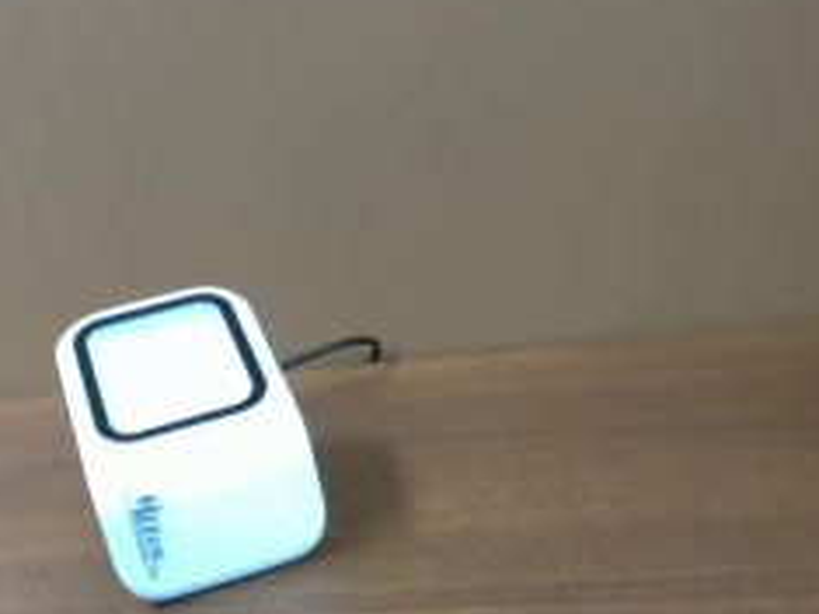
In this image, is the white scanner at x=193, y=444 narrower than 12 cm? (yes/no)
yes
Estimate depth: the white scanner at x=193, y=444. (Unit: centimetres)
It's roughly 45.1 cm from the lens.
